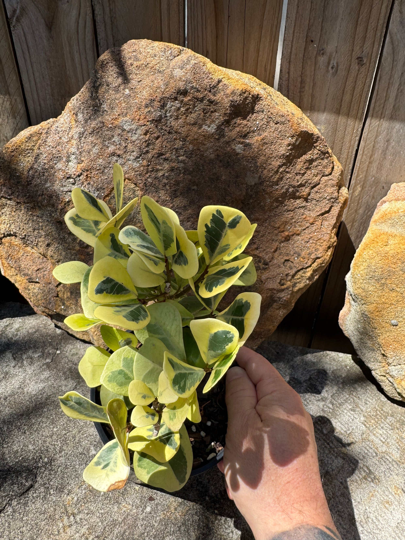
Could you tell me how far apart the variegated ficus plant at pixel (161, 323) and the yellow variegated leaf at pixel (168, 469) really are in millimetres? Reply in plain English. The variegated ficus plant at pixel (161, 323) and the yellow variegated leaf at pixel (168, 469) are 149 mm apart.
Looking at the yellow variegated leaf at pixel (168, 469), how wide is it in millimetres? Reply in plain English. The span of the yellow variegated leaf at pixel (168, 469) from edge to edge is 47 mm.
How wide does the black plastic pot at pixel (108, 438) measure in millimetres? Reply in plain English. The black plastic pot at pixel (108, 438) measures 149 mm across.
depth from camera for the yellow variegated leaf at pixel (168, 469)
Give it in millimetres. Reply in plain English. The distance from the camera to the yellow variegated leaf at pixel (168, 469) is 432 mm.
